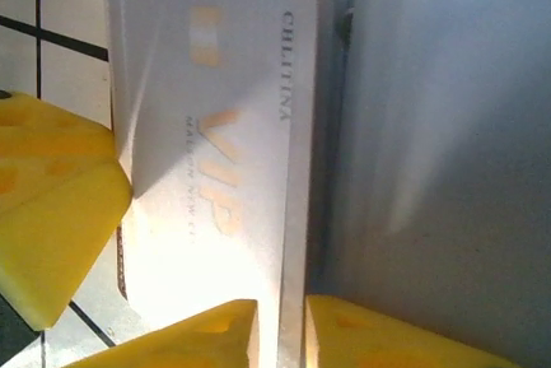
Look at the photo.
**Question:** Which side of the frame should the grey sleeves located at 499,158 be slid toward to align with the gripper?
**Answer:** Left.

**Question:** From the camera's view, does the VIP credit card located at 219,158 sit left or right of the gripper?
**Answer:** Left.

